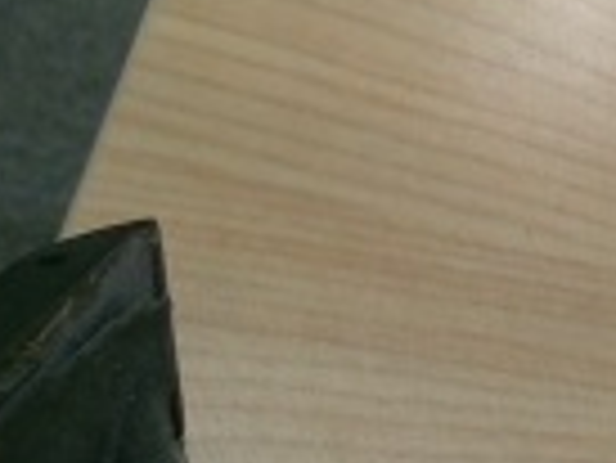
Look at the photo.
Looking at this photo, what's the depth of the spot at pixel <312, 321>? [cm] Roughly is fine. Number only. 12
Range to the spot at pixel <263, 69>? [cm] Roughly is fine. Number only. 14
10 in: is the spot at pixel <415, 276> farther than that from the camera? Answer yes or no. no
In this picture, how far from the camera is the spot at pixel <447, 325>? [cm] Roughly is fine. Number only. 12
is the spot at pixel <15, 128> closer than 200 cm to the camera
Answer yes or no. yes
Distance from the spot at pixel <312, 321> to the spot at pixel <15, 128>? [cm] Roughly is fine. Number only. 76
